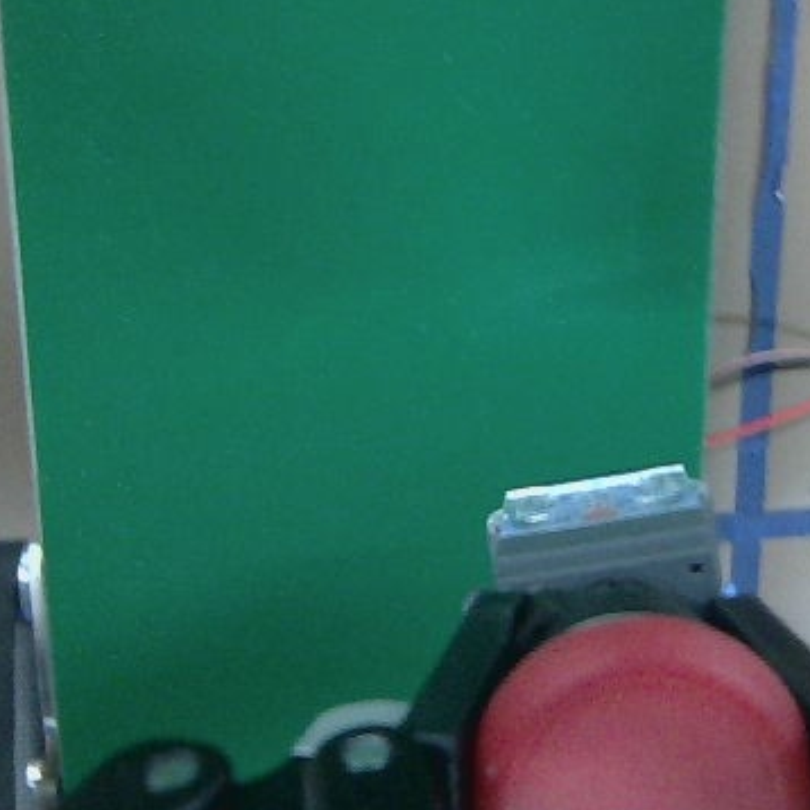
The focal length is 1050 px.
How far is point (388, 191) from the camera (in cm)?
22.3
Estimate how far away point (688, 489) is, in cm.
17.1
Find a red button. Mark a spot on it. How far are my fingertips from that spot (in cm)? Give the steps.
Where the fingertips would meet: at (615, 648), depth ≈ 16.0 cm
Red button: at (641, 743), depth ≈ 12.3 cm
Ahead = object depth - fingertip depth = 12.3 - 16.0 = -3.7 cm
Right of the fingertips ≈ 0.0 cm
Down from the fingertips ≈ -0.2 cm
Distance = sqrt(ahead^2 + right^2 + down^2) = sqrt((-3.7)^2 + 0.0^2 + (-0.2)^2) = 3.7 cm
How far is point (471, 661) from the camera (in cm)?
13.4
